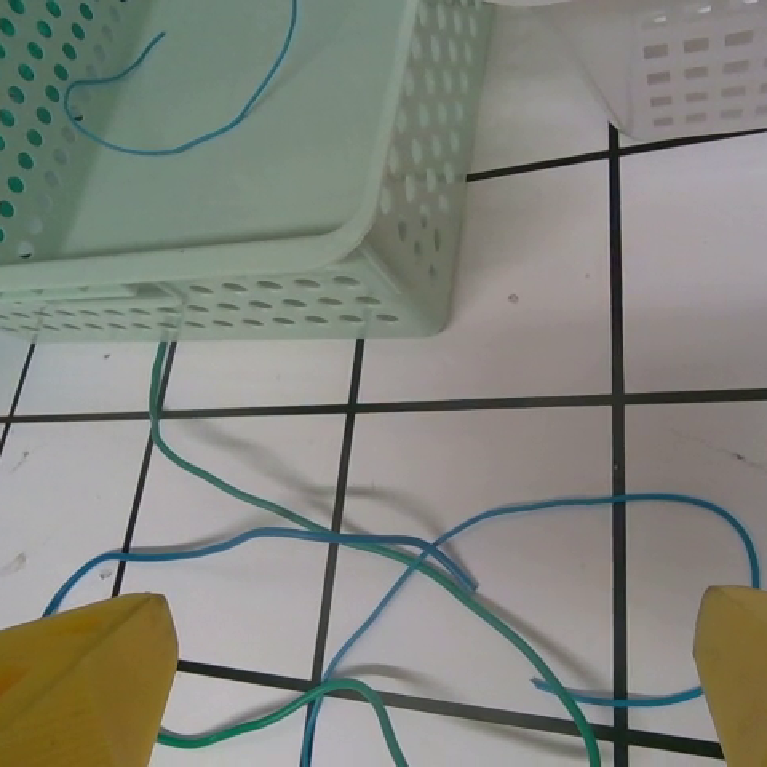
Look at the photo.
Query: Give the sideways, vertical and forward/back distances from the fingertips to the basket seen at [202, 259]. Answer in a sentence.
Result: You'd move 3 in to the left, 1 in up and 5 in forward.
